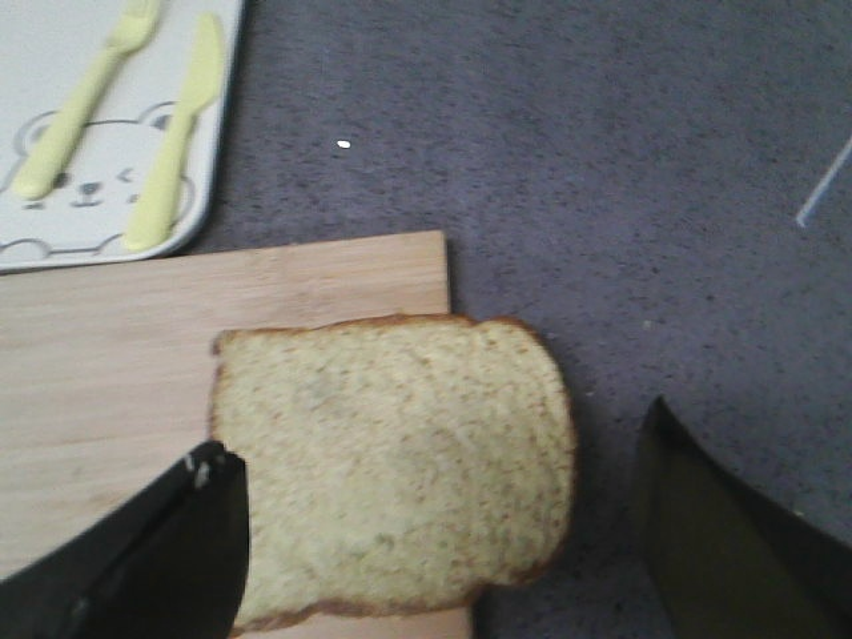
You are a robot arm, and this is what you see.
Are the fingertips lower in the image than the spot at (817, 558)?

No.

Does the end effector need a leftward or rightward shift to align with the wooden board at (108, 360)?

Looks like left.

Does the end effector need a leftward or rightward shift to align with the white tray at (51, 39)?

Looks like left.

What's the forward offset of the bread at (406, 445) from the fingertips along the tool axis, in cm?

Looks like 12.7 cm.

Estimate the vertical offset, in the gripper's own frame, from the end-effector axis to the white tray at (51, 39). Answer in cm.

You'd move 8.1 cm up.

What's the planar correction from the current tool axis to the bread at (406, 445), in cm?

It's 1.0 cm left and 7.3 cm down in the gripper's frame.

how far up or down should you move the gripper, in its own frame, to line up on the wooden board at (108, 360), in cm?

Shift 5.8 cm down.

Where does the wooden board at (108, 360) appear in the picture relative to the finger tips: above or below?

In the picture, the wooden board at (108, 360) is above the finger tips.

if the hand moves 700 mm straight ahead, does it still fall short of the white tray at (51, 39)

No

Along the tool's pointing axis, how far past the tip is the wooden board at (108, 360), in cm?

Around 17.2 cm to go.

